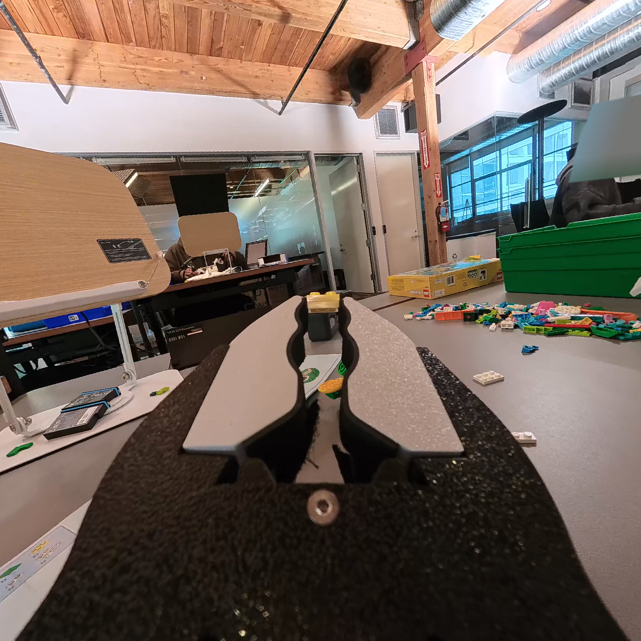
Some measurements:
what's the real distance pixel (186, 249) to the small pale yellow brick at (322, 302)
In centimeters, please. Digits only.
172.4

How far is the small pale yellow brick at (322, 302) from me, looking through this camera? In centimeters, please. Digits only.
13.2

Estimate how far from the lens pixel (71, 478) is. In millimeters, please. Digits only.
251

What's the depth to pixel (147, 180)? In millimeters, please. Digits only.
3368

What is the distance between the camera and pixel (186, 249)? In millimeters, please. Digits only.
1603

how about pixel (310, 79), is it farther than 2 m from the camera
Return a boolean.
true

